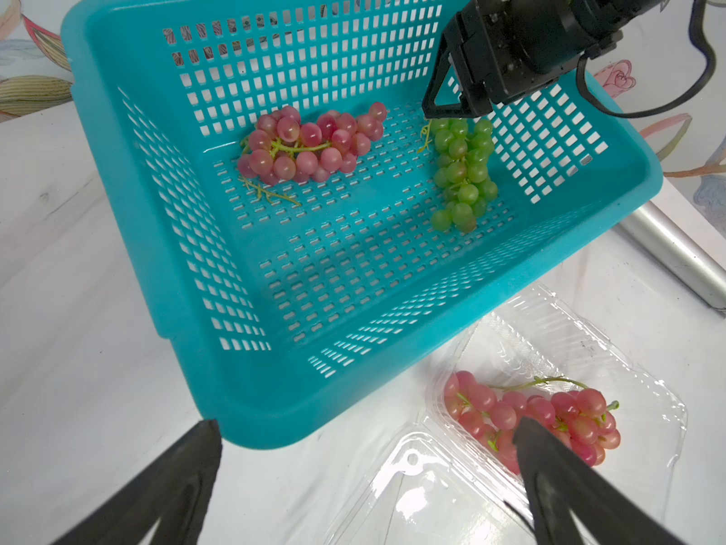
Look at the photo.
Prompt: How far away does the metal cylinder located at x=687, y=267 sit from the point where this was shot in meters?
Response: 0.317 meters.

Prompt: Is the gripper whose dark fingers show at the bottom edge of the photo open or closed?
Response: The gripper at the bottom edge is open, with its two fingers spread apart.

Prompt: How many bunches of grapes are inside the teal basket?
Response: Two bunches

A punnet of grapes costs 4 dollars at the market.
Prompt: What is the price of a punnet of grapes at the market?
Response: A punnet of grapes costs 4 dollars.

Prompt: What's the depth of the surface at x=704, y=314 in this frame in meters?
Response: 0.328 meters.

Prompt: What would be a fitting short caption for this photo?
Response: Sorting grapes with robot grippers

